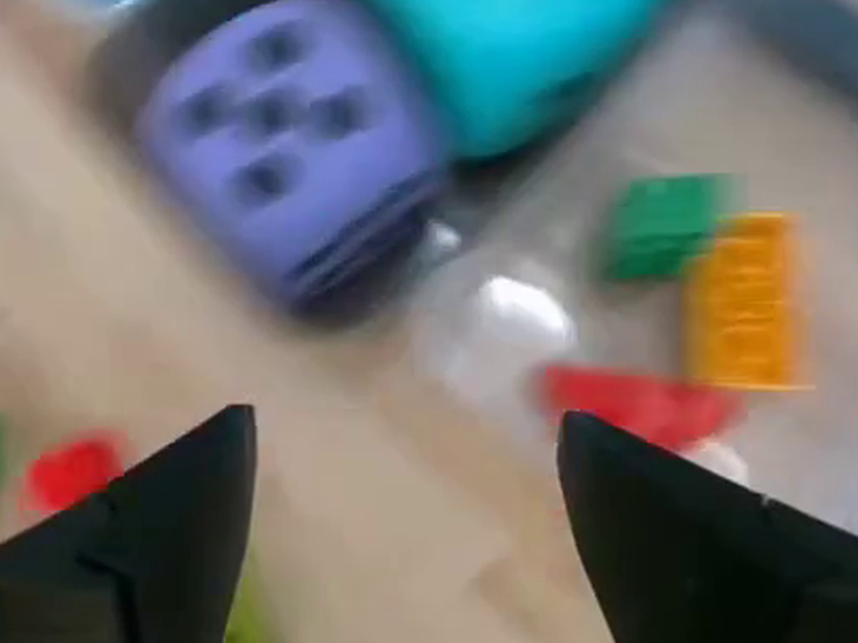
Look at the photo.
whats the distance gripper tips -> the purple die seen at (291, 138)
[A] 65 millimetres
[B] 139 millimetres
[B] 139 millimetres
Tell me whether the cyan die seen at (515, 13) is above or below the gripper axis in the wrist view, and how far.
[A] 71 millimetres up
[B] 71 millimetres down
[A] 71 millimetres up
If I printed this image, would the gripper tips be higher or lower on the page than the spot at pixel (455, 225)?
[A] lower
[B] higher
[A] lower
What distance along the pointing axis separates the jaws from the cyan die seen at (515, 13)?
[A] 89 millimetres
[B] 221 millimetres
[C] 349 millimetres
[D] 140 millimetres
[D] 140 millimetres
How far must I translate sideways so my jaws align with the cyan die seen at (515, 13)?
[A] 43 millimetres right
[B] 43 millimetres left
[A] 43 millimetres right
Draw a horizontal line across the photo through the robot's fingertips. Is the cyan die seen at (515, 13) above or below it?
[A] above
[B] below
[A] above
